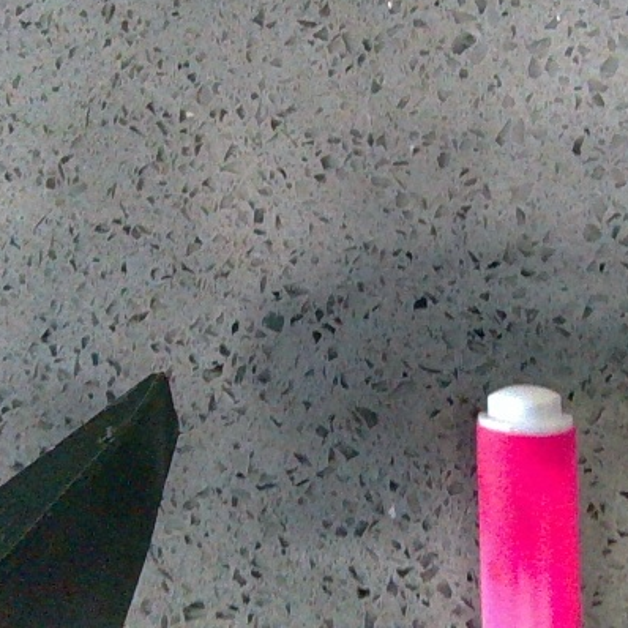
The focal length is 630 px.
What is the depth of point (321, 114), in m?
0.110
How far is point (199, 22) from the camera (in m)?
0.114
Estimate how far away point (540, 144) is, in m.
0.104
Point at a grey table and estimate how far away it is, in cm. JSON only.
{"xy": [343, 108], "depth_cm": 10.9}
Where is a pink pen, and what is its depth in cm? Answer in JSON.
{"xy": [529, 518], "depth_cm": 8.8}
